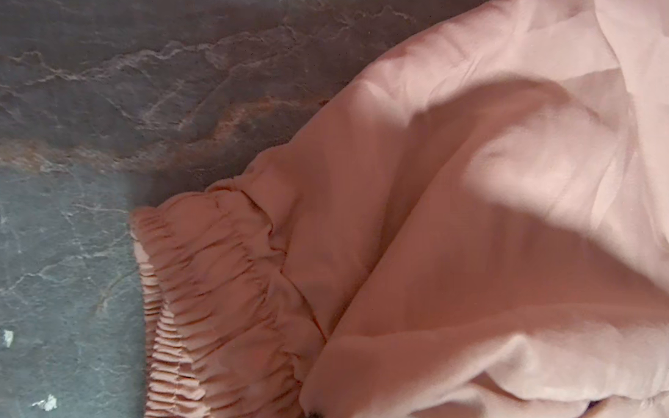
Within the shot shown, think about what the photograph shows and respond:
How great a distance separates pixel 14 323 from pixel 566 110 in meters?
0.240

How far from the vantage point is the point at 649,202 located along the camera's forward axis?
22.1 cm

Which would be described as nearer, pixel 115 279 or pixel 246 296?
pixel 246 296

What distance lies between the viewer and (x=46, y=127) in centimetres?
15.7

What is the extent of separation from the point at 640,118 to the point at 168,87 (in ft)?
0.766

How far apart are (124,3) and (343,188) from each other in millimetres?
114

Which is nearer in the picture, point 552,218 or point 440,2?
point 552,218

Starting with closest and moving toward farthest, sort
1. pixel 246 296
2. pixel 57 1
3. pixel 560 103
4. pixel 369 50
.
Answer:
1. pixel 246 296
2. pixel 57 1
3. pixel 560 103
4. pixel 369 50

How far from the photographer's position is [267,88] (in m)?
0.185

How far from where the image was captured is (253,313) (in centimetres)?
13.3

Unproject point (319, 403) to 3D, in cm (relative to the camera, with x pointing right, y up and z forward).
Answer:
(-0.4, -4.2, 9.5)

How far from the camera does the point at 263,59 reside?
0.605 feet

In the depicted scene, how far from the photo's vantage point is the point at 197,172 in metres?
0.177

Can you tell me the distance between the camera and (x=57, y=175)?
0.522ft

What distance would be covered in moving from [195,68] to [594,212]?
0.186m

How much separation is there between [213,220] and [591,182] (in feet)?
0.539

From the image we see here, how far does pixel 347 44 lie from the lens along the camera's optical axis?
7.79 inches

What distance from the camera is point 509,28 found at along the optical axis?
173mm

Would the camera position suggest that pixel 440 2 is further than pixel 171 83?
Yes

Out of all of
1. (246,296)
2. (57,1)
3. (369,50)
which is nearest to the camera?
(246,296)

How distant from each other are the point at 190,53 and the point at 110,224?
0.244 ft

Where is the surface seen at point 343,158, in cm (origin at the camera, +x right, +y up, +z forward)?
(0.3, 1.7, 14.8)

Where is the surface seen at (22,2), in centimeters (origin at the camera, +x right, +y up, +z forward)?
(-11.7, 7.2, 15.1)
